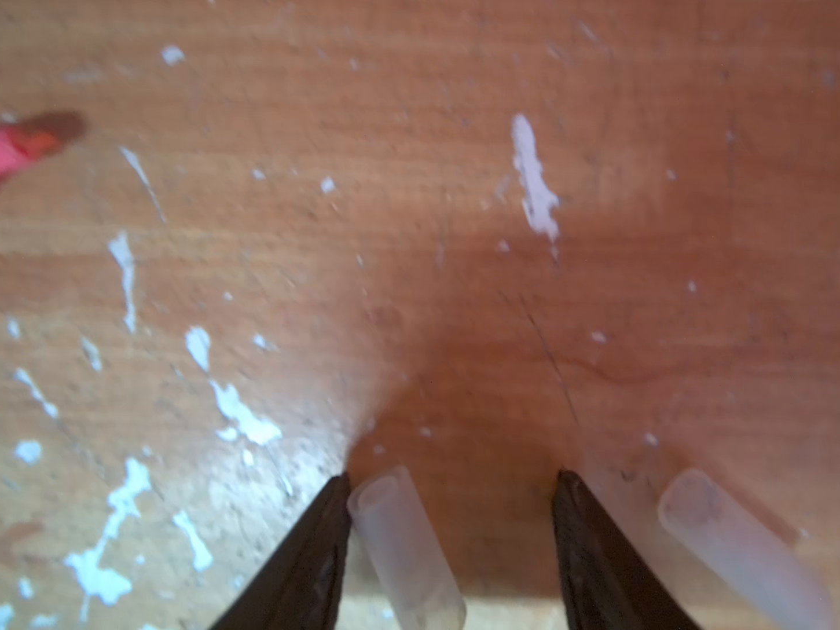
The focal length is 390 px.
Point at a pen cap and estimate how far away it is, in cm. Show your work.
Position in the image: (387, 508)
Edge pixels: (375, 570), (438, 543)
Size in pixels = sqrt((438 - 375)^2 + (570 - 543)^2) = 69 px
Actual size: about 1.6 cm
Distance = focal length * actual size / size in pixels = 390 * 1.6 / 69 = 9.0 cm
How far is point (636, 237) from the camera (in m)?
0.09
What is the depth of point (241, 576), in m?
0.10
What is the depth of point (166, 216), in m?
0.10
